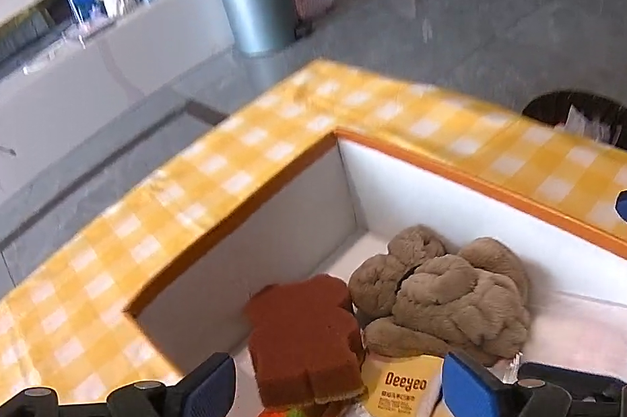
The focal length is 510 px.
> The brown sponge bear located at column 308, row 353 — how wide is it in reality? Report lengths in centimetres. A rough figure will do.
Approx. 7 centimetres.
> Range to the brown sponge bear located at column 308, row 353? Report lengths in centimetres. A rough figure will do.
Approx. 30 centimetres.
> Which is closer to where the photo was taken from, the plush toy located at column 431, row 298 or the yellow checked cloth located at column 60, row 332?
The plush toy.
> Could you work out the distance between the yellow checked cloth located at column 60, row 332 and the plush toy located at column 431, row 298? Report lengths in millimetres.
Approx. 359 millimetres.
